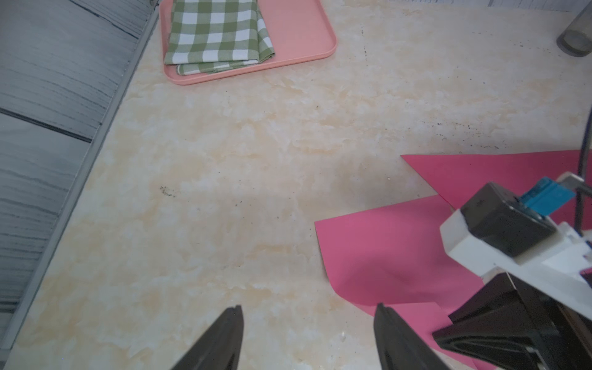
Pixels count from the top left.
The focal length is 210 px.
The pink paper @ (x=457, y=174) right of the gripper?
Yes
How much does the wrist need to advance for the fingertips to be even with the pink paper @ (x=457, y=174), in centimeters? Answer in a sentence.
The axial distance from the jaws to the pink paper @ (x=457, y=174) is 21.2 cm.
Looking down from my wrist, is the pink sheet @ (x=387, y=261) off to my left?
No
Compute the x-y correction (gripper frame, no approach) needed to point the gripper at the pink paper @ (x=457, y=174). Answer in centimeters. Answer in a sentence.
The sideways and vertical offset from the gripper's axis to the pink paper @ (x=457, y=174) is 22.4 cm right and 2.4 cm down.
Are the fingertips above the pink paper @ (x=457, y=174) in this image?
No.
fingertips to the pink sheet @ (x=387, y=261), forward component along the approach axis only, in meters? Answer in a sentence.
The forward offset of the pink sheet @ (x=387, y=261) from the gripper's fingertips along the tool axis is 0.128 m.
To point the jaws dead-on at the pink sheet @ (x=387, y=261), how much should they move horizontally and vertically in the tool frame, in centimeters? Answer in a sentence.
In the tool frame, pointing the fingers straight at the pink sheet @ (x=387, y=261) calls for a shift of 10.7 cm right and 9.8 cm down.
